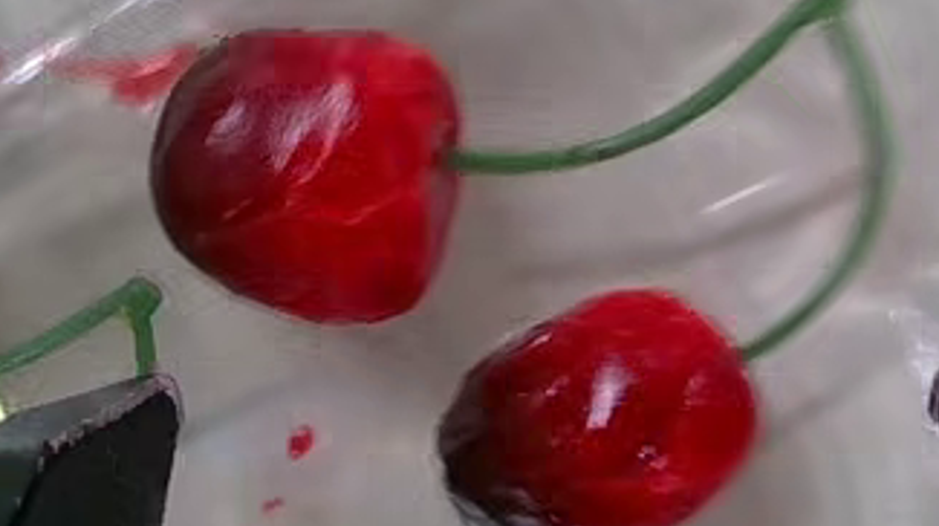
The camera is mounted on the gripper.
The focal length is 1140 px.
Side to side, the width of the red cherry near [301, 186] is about 3 cm.
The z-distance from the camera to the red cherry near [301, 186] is 11 cm.
